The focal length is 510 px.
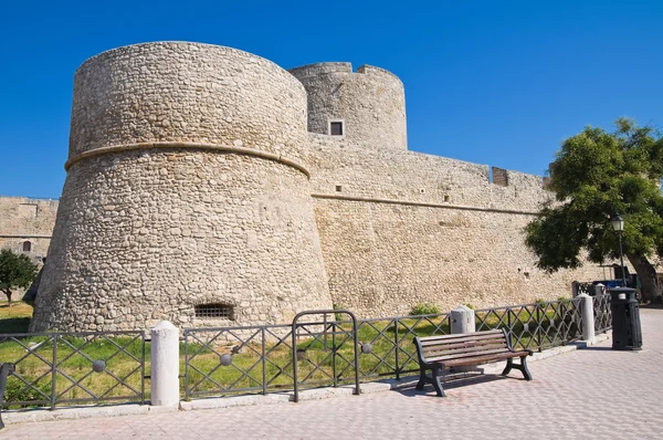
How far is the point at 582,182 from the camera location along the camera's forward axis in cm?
1551

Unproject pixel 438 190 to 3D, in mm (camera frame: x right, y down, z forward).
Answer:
(4105, -1127, 19656)

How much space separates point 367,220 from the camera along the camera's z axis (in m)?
17.4

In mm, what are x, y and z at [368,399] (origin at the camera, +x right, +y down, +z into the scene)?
(438, 2123, 6035)

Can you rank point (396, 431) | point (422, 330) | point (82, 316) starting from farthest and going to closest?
1. point (422, 330)
2. point (82, 316)
3. point (396, 431)

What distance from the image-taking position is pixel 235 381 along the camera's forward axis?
6117mm

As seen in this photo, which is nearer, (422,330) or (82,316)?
(82,316)

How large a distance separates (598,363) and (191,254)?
25.9 ft

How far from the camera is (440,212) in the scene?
19.6 metres

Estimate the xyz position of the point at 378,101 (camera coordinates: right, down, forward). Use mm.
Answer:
(1963, -4966, 21344)

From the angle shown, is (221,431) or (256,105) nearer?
(221,431)

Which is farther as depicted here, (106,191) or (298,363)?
(106,191)

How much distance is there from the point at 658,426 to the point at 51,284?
11529 millimetres

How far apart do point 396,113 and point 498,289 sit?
8554 mm

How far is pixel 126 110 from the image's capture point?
1169 cm

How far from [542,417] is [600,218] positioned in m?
11.7

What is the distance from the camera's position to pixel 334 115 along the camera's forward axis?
819 inches

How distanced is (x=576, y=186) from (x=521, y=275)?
722 centimetres

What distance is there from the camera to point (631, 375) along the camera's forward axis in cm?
698

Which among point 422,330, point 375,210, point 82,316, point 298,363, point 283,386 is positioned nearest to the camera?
point 283,386

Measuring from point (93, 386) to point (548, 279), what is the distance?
20.9 m

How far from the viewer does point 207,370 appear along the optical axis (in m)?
8.19

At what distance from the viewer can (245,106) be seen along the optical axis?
12.3m
